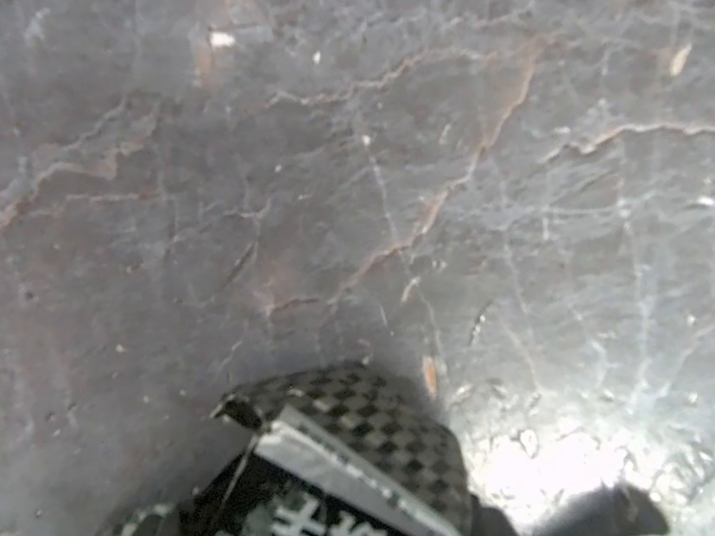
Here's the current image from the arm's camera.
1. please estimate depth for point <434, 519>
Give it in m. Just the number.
0.084
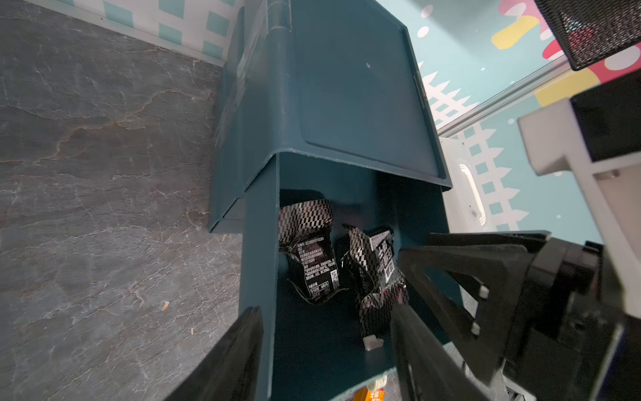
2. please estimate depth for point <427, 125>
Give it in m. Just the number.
0.237
